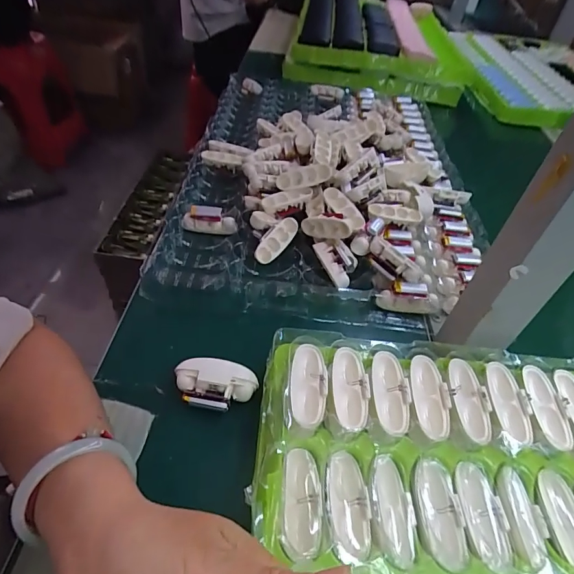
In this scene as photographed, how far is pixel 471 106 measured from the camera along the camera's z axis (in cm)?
89.5

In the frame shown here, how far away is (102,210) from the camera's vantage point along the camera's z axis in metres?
1.67

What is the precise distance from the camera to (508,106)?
84.0 centimetres

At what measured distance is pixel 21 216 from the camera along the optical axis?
64.94 inches

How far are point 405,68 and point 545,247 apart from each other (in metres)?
0.74

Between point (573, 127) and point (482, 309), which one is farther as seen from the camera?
point (482, 309)

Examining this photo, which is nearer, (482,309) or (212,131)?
(482,309)

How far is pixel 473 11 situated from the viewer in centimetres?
149.2

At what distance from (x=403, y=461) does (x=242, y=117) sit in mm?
602

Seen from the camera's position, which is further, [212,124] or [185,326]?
[212,124]

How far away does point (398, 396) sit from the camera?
301 millimetres

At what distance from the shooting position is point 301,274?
0.41m

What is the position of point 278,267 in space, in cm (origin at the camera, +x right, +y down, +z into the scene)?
(-0.9, -2.1, 42.8)

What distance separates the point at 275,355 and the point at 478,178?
83.7 centimetres

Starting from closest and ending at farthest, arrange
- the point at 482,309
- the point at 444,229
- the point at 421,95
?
the point at 482,309, the point at 444,229, the point at 421,95

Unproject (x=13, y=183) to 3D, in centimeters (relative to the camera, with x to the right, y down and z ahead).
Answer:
(-109.9, -41.9, 160.0)

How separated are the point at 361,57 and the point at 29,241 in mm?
1547

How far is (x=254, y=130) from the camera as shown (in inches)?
24.94

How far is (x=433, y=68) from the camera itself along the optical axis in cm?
84.8

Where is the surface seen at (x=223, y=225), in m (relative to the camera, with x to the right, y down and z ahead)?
(-0.075, -0.072, 0.467)

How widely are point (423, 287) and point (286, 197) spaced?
179 millimetres

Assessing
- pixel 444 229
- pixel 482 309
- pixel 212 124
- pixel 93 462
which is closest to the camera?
pixel 93 462

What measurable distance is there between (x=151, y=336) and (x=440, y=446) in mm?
257
